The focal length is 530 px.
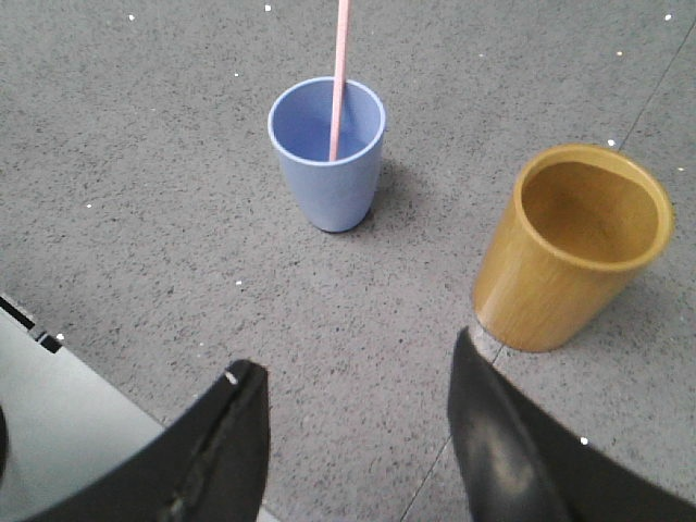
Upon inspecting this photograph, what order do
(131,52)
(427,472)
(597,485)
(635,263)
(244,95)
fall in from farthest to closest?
1. (131,52)
2. (244,95)
3. (427,472)
4. (635,263)
5. (597,485)

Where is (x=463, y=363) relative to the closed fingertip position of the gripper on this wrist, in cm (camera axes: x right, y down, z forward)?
(2.1, -0.9, -0.9)

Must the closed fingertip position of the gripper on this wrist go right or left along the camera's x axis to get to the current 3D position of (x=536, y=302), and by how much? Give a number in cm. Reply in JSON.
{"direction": "right", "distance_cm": 11.2}

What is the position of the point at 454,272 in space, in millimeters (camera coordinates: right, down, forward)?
(85, 19, 418)

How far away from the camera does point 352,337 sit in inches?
15.51

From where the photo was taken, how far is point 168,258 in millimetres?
433

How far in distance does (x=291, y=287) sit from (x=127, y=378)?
0.439ft

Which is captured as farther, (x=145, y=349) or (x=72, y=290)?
(x=72, y=290)

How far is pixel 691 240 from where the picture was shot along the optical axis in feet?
1.39

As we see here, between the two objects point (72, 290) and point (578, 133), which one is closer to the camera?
point (72, 290)

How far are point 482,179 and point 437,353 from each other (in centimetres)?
16.3

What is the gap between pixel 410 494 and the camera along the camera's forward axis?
34.1cm

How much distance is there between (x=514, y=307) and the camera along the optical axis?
0.34m

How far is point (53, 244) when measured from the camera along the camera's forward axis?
44.4cm

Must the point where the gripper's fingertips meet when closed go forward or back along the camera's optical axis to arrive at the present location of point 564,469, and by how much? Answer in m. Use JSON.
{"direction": "back", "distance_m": 0.046}

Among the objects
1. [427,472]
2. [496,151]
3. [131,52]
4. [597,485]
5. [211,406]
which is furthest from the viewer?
[131,52]

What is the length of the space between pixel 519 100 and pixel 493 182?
0.10 metres

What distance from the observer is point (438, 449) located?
0.35 m

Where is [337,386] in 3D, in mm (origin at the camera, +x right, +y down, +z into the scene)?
(-5, 97, 376)

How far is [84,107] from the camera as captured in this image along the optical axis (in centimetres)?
52.0

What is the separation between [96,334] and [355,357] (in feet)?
0.64

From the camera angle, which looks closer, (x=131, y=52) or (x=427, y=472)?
(x=427, y=472)

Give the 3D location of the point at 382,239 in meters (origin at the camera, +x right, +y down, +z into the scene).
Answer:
(0.031, -0.007, 0.434)

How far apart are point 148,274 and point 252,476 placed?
1.152ft

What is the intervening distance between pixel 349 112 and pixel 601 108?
0.26m

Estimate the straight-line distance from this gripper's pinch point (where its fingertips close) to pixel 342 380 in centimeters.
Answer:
26.9

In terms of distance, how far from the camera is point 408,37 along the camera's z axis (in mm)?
554
